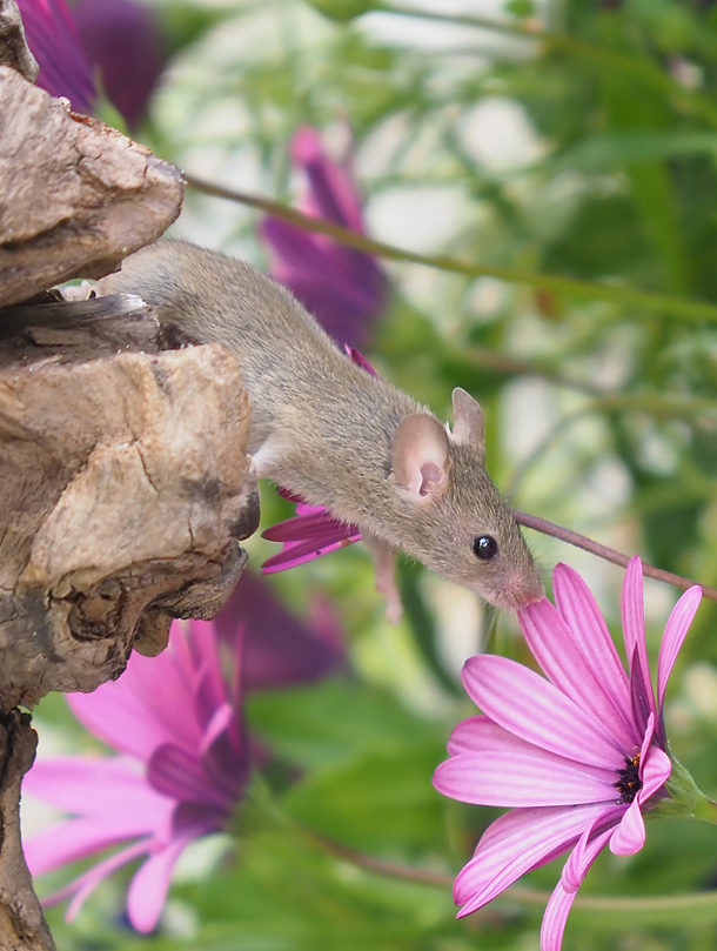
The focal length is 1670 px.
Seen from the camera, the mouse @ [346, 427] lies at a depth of 25.8cm.
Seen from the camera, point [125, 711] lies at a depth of 27.1cm.
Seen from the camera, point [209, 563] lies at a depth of 19.6cm.
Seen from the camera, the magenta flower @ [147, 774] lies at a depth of 26.4cm.
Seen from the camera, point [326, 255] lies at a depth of 35.4cm.
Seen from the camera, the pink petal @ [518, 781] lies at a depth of 21.4cm.
